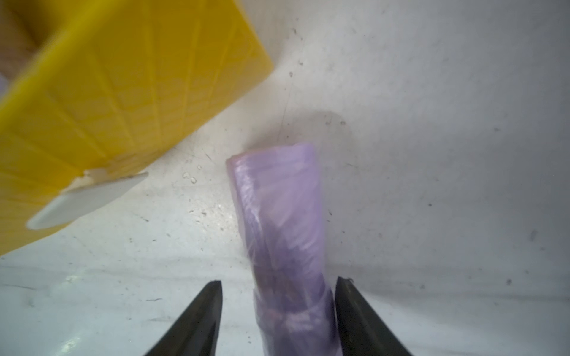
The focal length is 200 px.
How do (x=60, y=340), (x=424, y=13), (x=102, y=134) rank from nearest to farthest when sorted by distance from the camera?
(x=102, y=134), (x=424, y=13), (x=60, y=340)

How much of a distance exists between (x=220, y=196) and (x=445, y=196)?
106 mm

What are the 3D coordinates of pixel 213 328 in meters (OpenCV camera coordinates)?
(-0.027, 0.059, 0.084)

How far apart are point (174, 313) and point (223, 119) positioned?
0.119 metres

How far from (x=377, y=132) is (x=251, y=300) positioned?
10.7 centimetres

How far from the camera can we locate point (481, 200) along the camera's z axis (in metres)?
0.084

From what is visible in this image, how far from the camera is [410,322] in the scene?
0.324 feet

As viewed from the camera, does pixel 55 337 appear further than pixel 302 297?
Yes

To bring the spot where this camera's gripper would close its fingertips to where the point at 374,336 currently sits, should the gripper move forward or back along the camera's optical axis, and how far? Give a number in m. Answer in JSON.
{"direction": "back", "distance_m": 0.033}

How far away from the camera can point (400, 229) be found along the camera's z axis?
0.092m

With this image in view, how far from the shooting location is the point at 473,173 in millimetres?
83

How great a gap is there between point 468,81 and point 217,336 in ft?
0.469

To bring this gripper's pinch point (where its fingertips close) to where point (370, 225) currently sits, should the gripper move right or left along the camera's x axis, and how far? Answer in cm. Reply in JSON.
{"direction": "right", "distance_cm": 4.3}

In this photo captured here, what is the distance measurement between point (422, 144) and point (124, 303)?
19.7 cm

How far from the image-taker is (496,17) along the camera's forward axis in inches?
2.88

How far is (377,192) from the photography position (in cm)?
9.1

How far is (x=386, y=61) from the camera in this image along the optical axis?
8.2 cm

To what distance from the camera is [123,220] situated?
0.123 meters

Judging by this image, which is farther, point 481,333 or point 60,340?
point 60,340

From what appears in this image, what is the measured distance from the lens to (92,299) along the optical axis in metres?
0.142

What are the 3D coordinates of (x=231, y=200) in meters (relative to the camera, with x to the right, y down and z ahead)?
(-0.025, 0.011, 0.106)

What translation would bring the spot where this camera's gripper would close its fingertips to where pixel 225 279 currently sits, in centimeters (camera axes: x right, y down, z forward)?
(-3.1, 0.5, 2.1)

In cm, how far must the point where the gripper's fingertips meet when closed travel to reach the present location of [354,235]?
4.4

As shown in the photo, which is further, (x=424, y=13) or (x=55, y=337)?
(x=55, y=337)

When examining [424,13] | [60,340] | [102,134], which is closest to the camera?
[102,134]

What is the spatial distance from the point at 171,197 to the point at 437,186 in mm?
133

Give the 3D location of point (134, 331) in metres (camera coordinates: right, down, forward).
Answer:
(-0.100, 0.100, 0.139)
